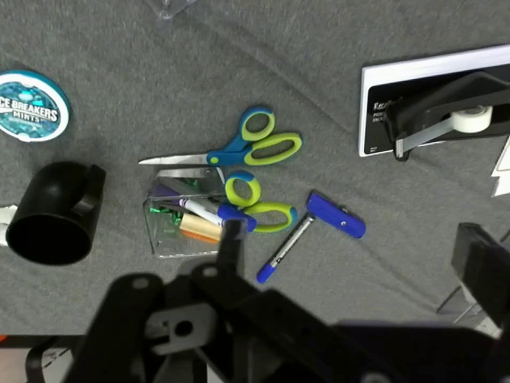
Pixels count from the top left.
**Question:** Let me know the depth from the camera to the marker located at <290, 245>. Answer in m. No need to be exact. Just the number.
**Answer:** 0.63

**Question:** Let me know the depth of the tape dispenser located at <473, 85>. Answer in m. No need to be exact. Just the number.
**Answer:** 0.44

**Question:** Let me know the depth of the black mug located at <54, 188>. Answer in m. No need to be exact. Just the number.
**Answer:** 0.43

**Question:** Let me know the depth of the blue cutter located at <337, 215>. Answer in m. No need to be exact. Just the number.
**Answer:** 0.60

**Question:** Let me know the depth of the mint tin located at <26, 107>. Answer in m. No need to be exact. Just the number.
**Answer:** 0.42

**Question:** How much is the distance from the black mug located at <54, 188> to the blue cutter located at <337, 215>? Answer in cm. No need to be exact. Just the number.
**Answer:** 38

